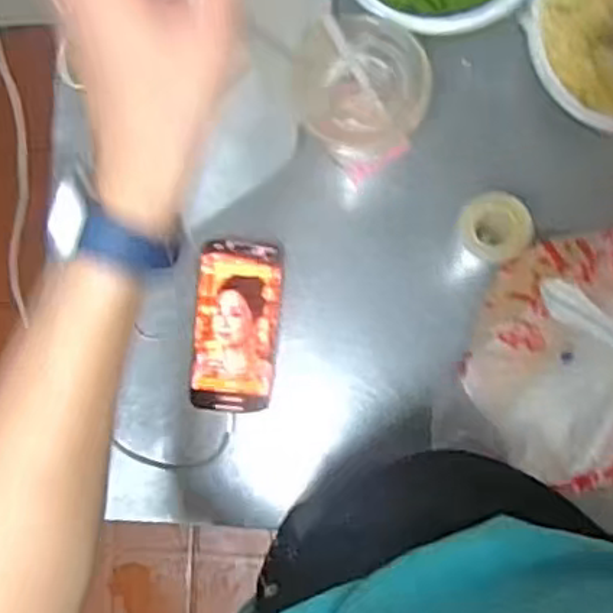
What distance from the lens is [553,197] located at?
28.89 inches

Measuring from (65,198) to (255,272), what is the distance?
1.178 feet

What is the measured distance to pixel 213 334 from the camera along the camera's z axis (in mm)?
681

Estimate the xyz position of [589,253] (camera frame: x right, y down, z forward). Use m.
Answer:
(0.191, -0.035, 0.579)

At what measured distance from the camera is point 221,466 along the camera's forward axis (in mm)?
679

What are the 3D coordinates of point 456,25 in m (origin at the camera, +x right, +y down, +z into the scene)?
(0.115, -0.220, 0.659)

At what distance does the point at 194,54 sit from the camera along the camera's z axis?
31.3 cm

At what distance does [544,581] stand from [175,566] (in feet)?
3.729

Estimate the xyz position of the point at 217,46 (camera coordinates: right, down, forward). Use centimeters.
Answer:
(-3.6, -10.2, 32.2)

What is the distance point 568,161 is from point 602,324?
9.59 inches

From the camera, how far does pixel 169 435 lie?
2.189 feet

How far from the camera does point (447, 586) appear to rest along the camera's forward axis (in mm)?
405

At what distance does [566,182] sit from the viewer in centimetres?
72.6

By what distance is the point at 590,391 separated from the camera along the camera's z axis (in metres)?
0.556

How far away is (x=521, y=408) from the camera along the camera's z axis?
0.572m
